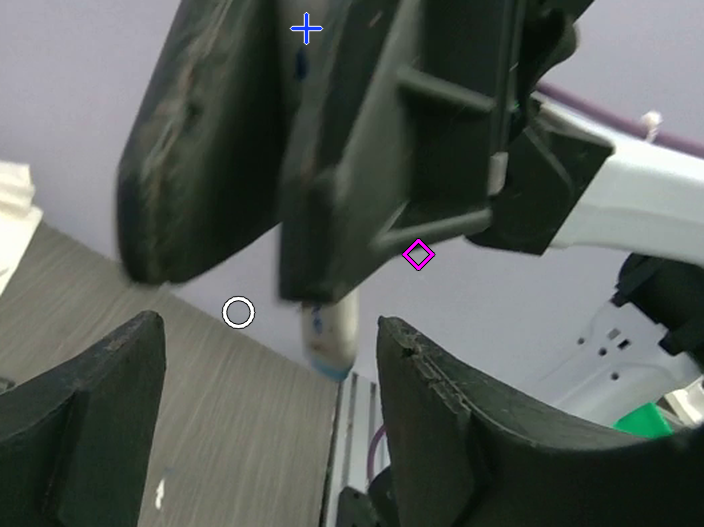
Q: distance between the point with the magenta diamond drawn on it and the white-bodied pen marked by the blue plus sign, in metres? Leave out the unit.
0.643
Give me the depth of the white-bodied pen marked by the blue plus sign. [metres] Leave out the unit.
0.082
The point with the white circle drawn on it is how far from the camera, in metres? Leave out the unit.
0.748
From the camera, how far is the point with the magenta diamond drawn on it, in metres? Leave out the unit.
0.719
